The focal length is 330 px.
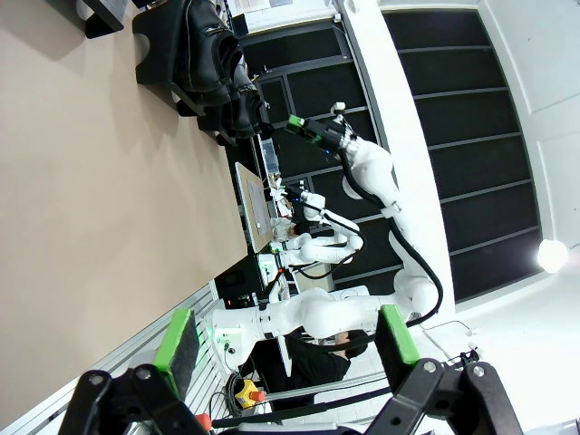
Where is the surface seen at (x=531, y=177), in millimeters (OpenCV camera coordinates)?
(3784, -711, 4114)

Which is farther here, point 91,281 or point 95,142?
point 95,142

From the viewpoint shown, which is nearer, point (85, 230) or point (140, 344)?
point (85, 230)

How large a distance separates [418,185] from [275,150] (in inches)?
83.62

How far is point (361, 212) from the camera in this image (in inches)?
185.42

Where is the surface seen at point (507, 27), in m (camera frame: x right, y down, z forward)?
(3.333, -2.984, 3.578)

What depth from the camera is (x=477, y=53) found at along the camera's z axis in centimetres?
419.2

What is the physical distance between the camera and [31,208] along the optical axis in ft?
0.753

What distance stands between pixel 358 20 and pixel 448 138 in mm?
2264

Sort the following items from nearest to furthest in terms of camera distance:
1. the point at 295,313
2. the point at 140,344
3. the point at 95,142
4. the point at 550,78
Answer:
the point at 95,142
the point at 140,344
the point at 295,313
the point at 550,78

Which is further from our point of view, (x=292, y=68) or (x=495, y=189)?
(x=292, y=68)

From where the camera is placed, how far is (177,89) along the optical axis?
1.809ft

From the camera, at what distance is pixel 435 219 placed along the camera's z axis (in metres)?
4.161

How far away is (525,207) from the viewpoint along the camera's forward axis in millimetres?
4135

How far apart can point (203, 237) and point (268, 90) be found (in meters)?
4.595

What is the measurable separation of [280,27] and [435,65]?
2.587 metres

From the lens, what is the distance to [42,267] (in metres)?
0.231

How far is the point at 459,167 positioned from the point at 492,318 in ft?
7.094

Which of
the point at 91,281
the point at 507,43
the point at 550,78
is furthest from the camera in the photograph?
the point at 507,43

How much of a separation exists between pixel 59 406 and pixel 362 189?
85.4cm

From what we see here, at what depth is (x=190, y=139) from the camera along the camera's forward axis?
79.1 cm

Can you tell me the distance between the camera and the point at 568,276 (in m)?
3.660

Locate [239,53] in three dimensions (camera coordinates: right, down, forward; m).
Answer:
(-0.105, -0.358, 0.628)
